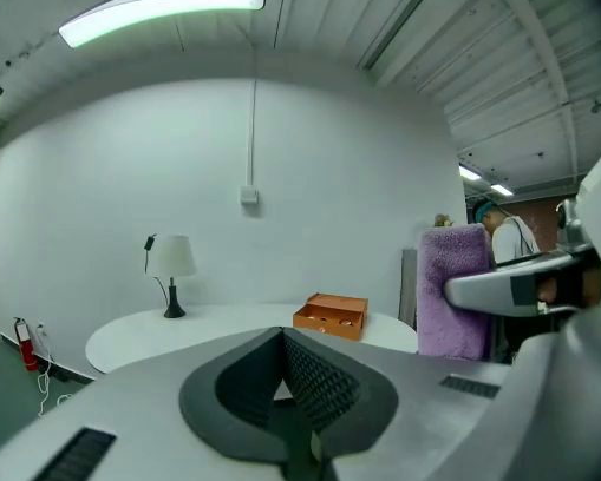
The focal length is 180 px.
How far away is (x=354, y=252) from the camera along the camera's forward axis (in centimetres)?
105.8

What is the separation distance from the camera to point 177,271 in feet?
2.030

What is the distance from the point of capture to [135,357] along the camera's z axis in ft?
1.072

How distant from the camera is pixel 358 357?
7.3cm

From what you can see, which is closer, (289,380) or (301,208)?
(289,380)

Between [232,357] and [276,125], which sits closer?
[232,357]

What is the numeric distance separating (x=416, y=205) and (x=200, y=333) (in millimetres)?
1492

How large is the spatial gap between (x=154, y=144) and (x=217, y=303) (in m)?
1.010

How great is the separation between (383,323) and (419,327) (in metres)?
0.627

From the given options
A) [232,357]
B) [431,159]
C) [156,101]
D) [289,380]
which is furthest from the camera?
[431,159]

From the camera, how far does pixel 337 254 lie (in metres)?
1.030

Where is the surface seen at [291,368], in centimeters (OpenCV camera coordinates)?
(-0.4, 7.6, 9.3)

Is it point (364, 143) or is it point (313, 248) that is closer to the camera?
point (313, 248)

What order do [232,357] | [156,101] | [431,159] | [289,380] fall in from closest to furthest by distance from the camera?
1. [232,357]
2. [289,380]
3. [156,101]
4. [431,159]

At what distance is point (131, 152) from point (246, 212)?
32.65 inches

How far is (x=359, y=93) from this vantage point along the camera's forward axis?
113.0 cm

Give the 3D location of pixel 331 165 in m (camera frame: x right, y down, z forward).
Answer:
(0.191, -0.454, 1.037)

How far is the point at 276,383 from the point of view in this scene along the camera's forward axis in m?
0.094

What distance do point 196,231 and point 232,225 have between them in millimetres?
193

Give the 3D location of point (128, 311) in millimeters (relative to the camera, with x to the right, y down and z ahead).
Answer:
(-981, 420, 713)

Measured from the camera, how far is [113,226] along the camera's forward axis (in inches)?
27.69

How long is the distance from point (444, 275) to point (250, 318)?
0.745 meters

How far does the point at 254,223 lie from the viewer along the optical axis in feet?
3.012
